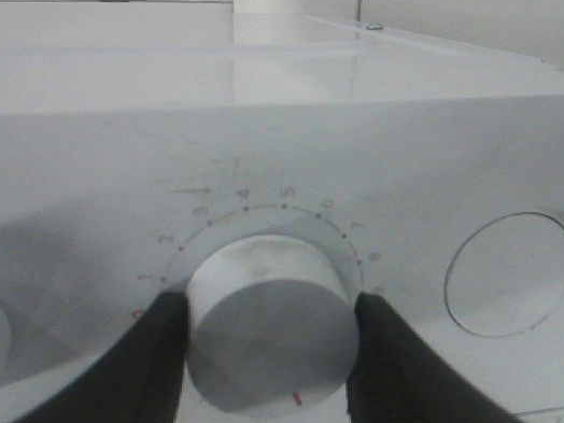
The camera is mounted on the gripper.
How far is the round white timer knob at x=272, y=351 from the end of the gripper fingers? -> 1.3 cm, roughly.
